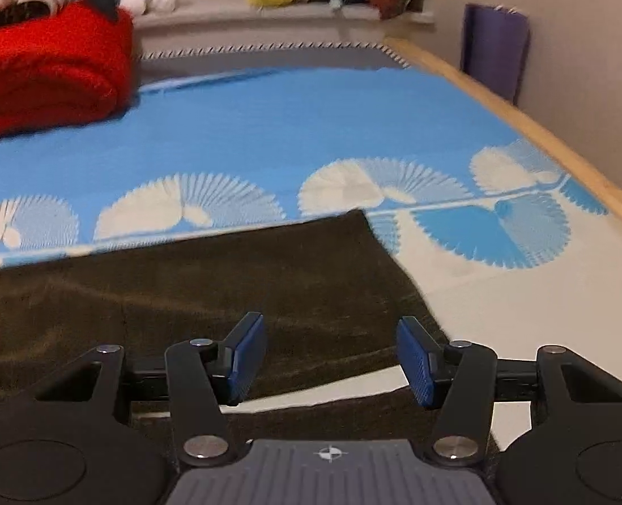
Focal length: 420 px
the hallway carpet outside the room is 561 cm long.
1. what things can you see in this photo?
a patterned sheet, dark brown cloth, red fluffy bundle, wooden rail, purple item by the wall, gripper
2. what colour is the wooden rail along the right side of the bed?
it's a light tan, natural wood colour.
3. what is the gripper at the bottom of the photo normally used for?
it's used for grabbing and holding things.
4. What's the depth of the purple mat at pixel 495,49 in this frame? [meters] A rough figure will do. Answer in JSON.
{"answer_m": 1.10}
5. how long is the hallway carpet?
561 cm
